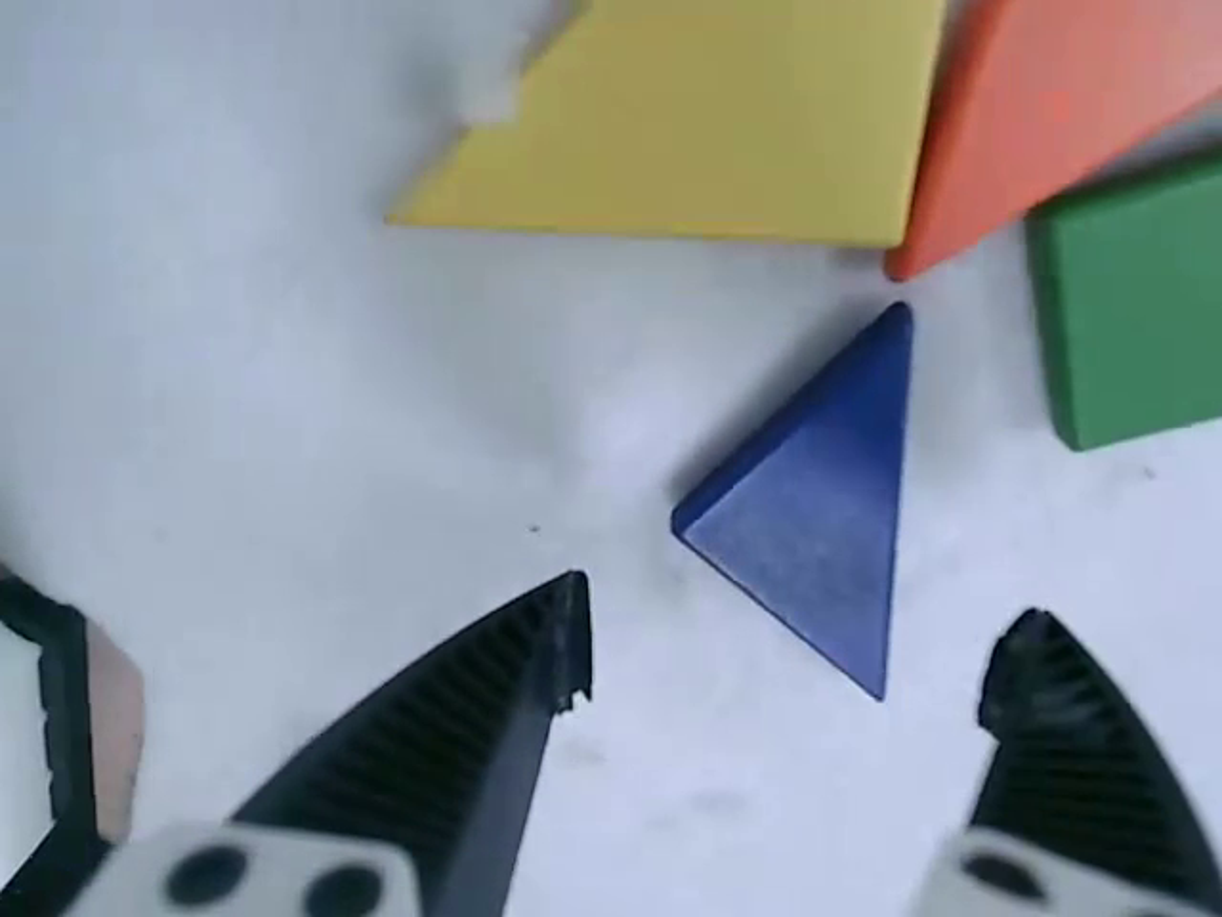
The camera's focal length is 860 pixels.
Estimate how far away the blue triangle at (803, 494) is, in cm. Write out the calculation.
Actual size ~ 3.6 cm
Edges: (696, 486), (900, 502)
Size in pixels = sqrt((900 - 696)**2 + (502 - 486)**2) = 205 px
Distance from the camera = focal length * actual size / size in pixels = 860 * 3.6 / 205 = 15.1 cm
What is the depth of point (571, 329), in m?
0.147
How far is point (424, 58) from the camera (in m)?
0.127
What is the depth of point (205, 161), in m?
0.132
